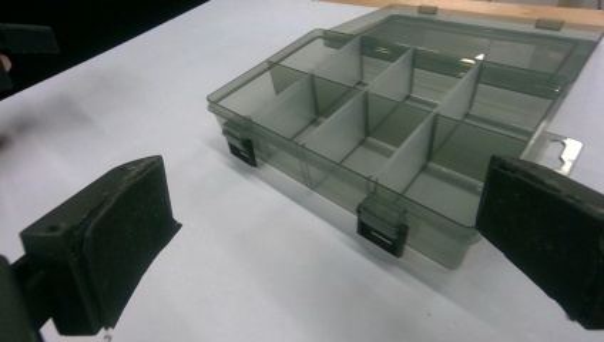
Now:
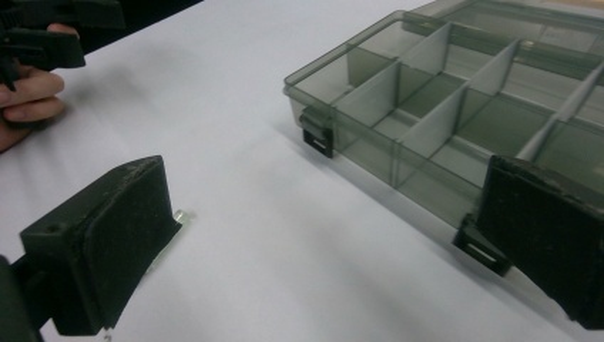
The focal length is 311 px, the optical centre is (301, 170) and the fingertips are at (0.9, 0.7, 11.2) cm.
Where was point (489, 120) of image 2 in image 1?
[398, 120]
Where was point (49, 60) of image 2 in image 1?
out of view
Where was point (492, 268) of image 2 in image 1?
[390, 251]
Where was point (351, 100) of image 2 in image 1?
[265, 111]
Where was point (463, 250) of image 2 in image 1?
[366, 237]
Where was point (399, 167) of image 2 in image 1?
[308, 168]
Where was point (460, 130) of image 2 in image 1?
[373, 131]
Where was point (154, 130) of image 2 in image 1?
[94, 154]
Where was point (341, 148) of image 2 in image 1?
[265, 158]
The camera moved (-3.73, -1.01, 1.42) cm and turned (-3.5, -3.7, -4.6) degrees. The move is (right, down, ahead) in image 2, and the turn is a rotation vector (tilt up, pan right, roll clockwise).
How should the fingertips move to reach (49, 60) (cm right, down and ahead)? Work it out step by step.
In image 1: out of view, so can't triangulate
Depth by eye ≈ 21.5 cm
Right of the camera ≈ -17.6 cm
Down from the camera ≈ -7.7 cm
Offset = (right, down, depth) − fingertips = (-17.6, -7.7, 21.5) − (0.9, 0.7, 11.2) = (-18.5, -8.4, 10.3) cm
Would the fingertips close on that exact spot? no
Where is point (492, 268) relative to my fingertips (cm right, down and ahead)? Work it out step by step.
In image 1: (390, 251)
Lens distortion: small
Without the rotation = (390, 251) rotated by (3.5, 3.7, 4.6) degrees = (405, 240)
Parallax in x = 405 − 492 = -87 px
Pixels from centre = 405 − 301 = 104 px
Depth = (focal length × move right − pixels from centre × move ahead) / parallax = (311 × (-3.73) − 104 × 1.42) / (-87) = (-1160.03 − 147.68) / (-87) = -1307.71 / (-87) = 15.0 cm
Right of the camera = (x − centre x) × depth / focal length = (492 − 301) × 15.0 / 311 = 9.2 cm
Down from the camera = (y − centre y) × depth / focal length = (268 − 170) × 15.0 / 311 = 4.7 cm
Offset = (right, down, depth) − fingertips = (9.2, 4.7, 15.0) − (0.9, 0.7, 11.2) = (8.3, 4.0, 3.8) cm
Would the fingertips close on that exact spot? no
